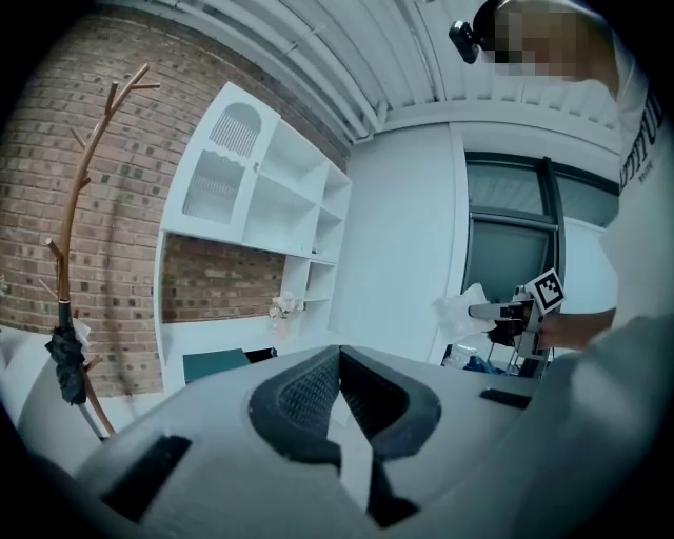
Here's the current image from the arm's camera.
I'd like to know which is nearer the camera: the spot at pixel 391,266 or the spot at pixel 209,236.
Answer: the spot at pixel 209,236
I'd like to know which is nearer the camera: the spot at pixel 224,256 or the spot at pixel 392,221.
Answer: the spot at pixel 224,256
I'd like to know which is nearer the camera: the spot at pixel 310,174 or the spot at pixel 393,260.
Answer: the spot at pixel 310,174
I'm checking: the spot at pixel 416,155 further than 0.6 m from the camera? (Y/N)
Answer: Y
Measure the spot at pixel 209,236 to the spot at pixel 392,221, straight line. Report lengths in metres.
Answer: 1.237 m
